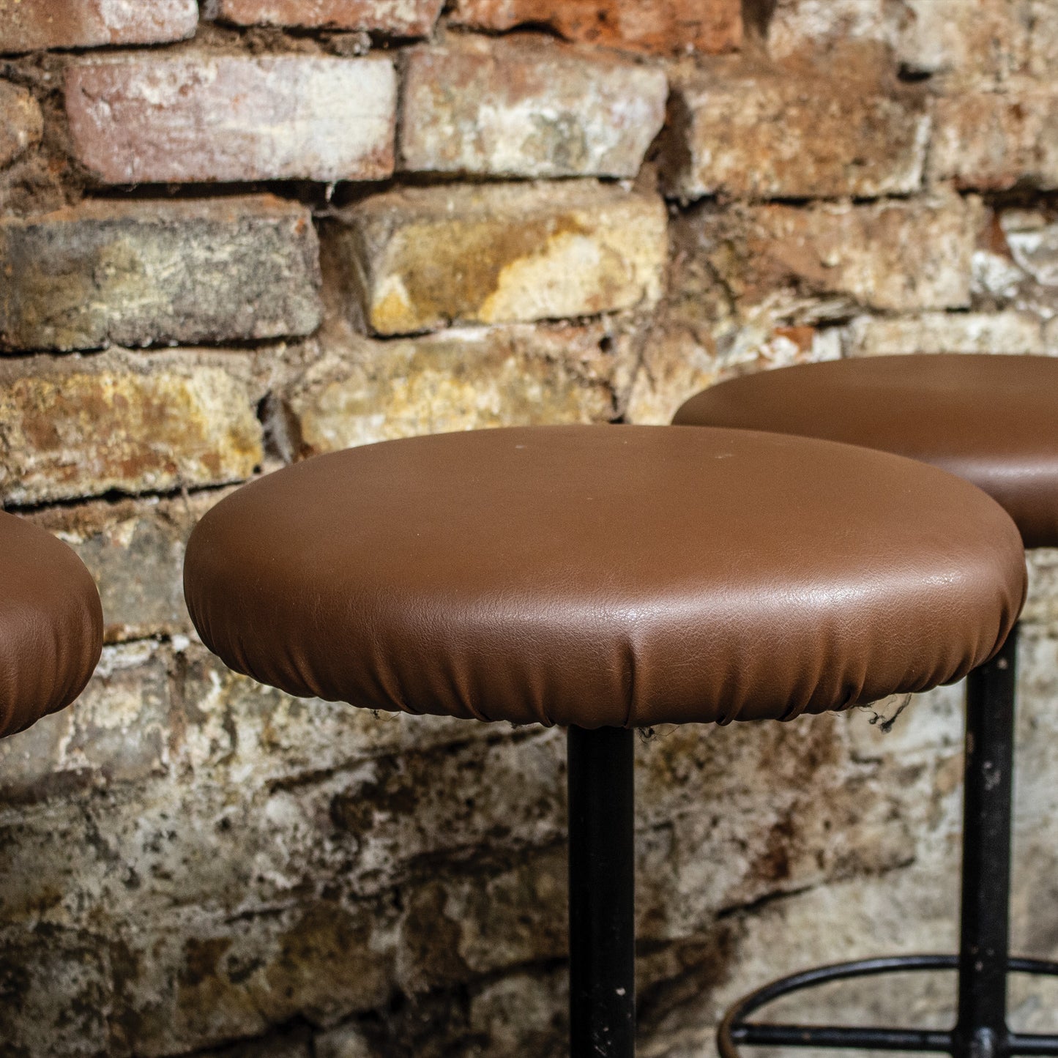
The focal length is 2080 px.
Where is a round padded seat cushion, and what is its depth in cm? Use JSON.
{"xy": [603, 579], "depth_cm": 90.2}
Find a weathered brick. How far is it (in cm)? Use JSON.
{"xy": [446, 384], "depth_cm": 136.5}
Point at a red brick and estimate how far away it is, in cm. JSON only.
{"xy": [234, 118], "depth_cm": 125.0}
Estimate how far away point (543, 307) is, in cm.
138.4
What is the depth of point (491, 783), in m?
1.46
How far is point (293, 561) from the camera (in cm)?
94.6
